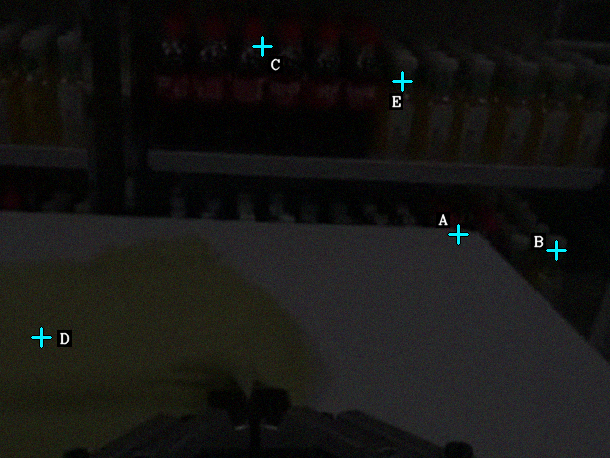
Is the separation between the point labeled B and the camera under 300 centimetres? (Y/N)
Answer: Y
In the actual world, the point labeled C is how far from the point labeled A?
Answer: 58.8 centimetres
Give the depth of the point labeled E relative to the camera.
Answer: 112.0 centimetres
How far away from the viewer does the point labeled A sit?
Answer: 68.5 centimetres
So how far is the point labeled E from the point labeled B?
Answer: 47.9 centimetres
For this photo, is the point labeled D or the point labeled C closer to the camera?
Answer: the point labeled D
